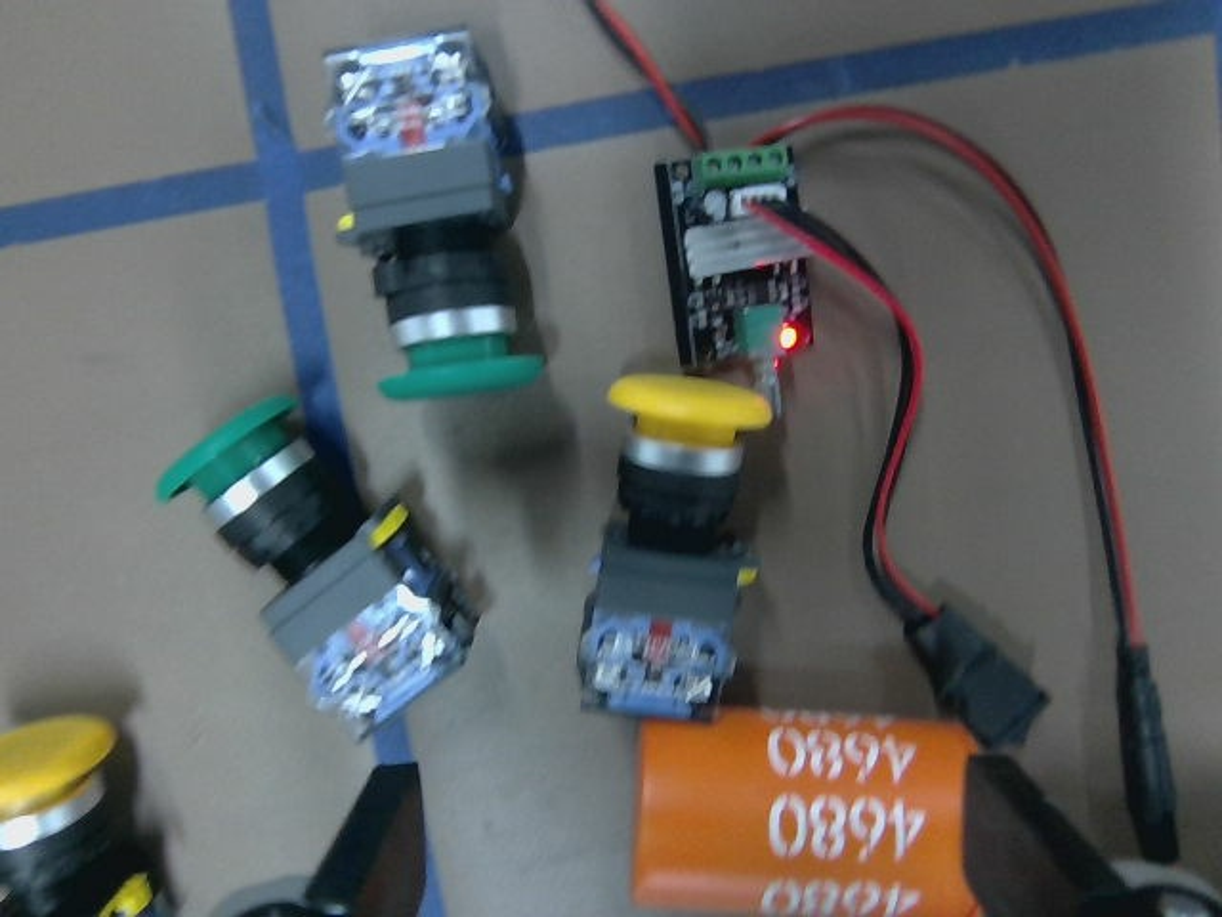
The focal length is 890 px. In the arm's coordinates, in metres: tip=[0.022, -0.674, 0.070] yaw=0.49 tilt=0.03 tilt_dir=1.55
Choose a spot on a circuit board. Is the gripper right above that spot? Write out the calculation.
Circuit board: pixel (732, 262)
Spot straight below the gripper: (667, 688)
Error right in the image ≈ 0.018 m
Error up in the image ≈ 0.100 m
Image right, in the arm's axes = (cos(yaw), sin(yaw)) = (cos(0.49), sin(0.49)) = (0.882, 0.471)
Image up, in the arm's axes = (-sin(yaw), cos(yaw)) = (-0.471, 0.882)
Move = error right · image right + error up · image up = 0.018 · (0.882, 0.471) + 0.100 · (-0.471, 0.882) = (-0.031, 0.097) m
Goal = tip + move = (0.022, -0.674) + (-0.031, 0.097) = (-0.009, -0.577) m
Length of the move = √((-0.031)² + 0.097²) = 0.102 m
Lined up (within 0.02 m)? 0.102 ≥ 0.02, so no
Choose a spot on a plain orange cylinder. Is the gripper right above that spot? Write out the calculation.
Plain orange cylinder: pixel (770, 810)
Spot straight below the gripper: (667, 688)
Error right in the image ≈ 0.021 m
Error up in the image ≈ -0.024 m
Image right, in the arm's axes = (cos(yaw), sin(yaw)) = (cos(0.49), sin(0.49)) = (0.882, 0.471)
Image up, in the arm's axes = (-sin(yaw), cos(yaw)) = (-0.471, 0.882)
Move = error right · image right + error up · image up = 0.021 · (0.882, 0.471) + (-0.024) · (-0.471, 0.882) = (0.030, -0.011) m
Goal = tip + move = (0.022, -0.674) + (0.030, -0.011) = (0.052, -0.685) m
Length of the move = √(0.030² + (-0.011)²) = 0.032 m
Lined up (within 0.02 m)? 0.032 ≥ 0.02, so no
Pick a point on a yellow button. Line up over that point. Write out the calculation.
Yellow button: pixel (48, 755)
Spot straight below the gripper: (667, 688)
Error right in the image ≈ -0.153 m
Error up in the image ≈ -0.016 m
Image right, in the arm's axes = (cos(yaw), sin(yaw)) = (cos(0.49), sin(0.49)) = (0.882, 0.471)
Image up, in the arm's axes = (-sin(yaw), cos(yaw)) = (-0.471, 0.882)
Move = error right · image right + error up · image up = -0.153 · (0.882, 0.471) + (-0.016) · (-0.471, 0.882) = (-0.127, -0.086) m
Goal = tip + move = (0.022, -0.674) + (-0.127, -0.086) = (-0.105, -0.760) m
Length of the move = √((-0.127)² + (-0.086)²) = 0.153 m
Lined up to begin with (within 0.02 m)? 0.153 ≥ 0.02, so no
